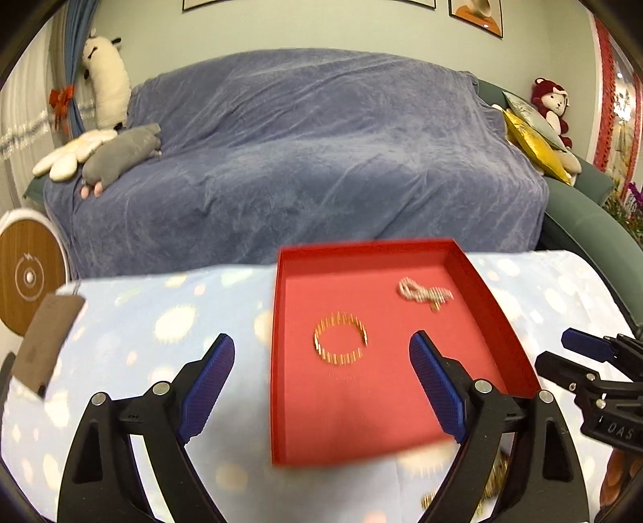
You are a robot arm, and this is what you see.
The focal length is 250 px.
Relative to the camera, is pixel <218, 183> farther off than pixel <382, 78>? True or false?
False
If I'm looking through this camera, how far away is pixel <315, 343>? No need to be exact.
~0.26 meters
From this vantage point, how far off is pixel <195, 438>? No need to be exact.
~0.17 meters
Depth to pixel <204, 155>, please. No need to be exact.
~0.82 meters
